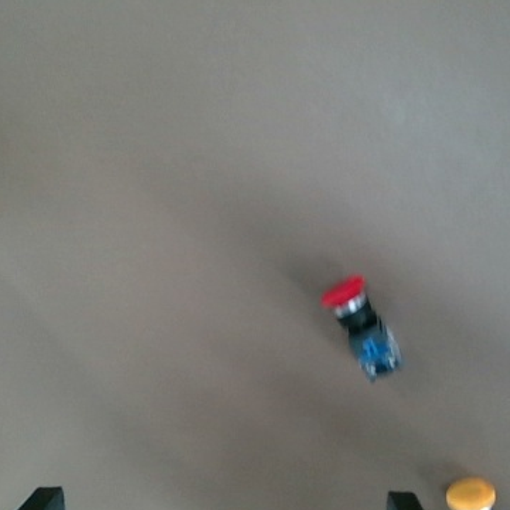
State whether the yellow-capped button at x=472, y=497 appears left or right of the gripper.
Going by the photo, right.
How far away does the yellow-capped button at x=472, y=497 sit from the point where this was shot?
I'd estimate 0.448 m.
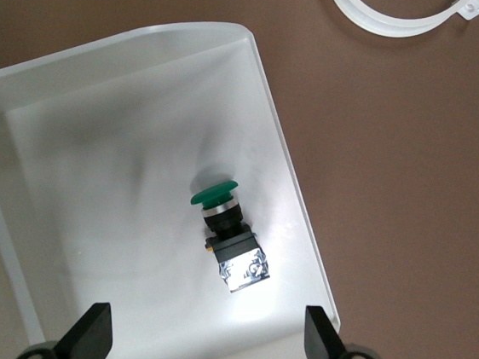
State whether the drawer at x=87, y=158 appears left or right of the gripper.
Going by the photo, left.
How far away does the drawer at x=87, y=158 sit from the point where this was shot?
I'd estimate 0.270 m.
